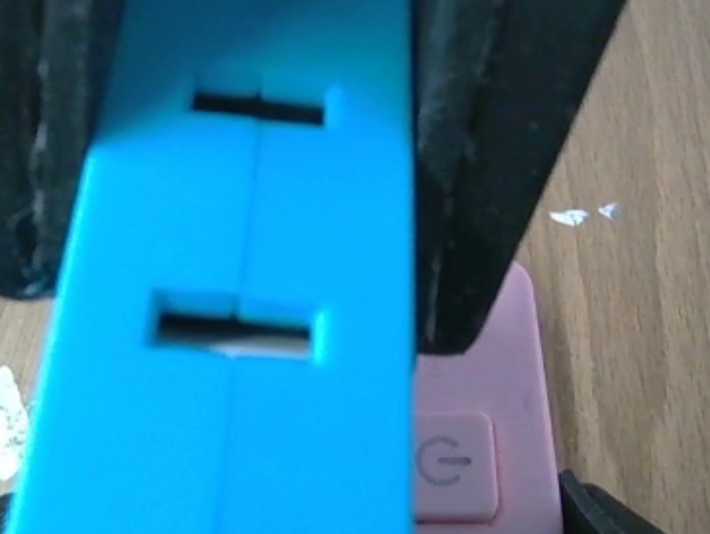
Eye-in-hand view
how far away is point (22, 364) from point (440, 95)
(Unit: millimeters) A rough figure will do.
200 mm
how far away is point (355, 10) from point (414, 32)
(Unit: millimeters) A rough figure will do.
4 mm
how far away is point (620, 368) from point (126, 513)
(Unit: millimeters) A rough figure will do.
175 mm
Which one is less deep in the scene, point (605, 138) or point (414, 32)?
Point (414, 32)
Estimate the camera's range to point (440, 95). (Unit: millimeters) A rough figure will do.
39 mm
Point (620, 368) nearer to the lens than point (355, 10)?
No
